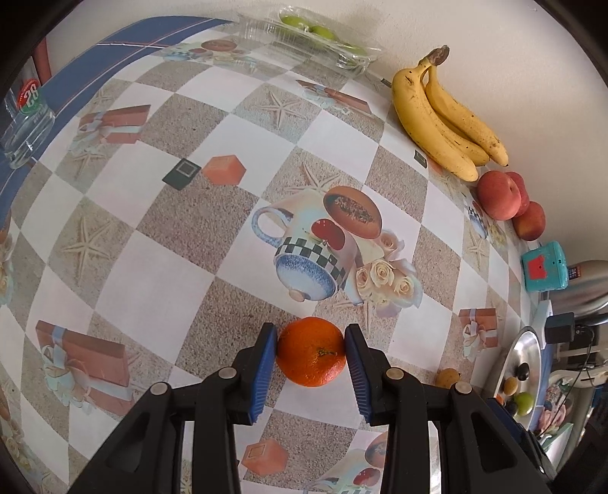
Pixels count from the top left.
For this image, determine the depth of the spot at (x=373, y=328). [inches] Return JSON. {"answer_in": 6.3}
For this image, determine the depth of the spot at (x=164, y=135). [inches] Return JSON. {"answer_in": 5.4}
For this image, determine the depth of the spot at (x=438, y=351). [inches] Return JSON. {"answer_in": 6.9}
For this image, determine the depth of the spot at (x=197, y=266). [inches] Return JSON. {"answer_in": 5.1}
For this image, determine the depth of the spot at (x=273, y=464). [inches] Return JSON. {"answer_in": 4.5}
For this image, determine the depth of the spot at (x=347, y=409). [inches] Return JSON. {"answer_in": 5.5}
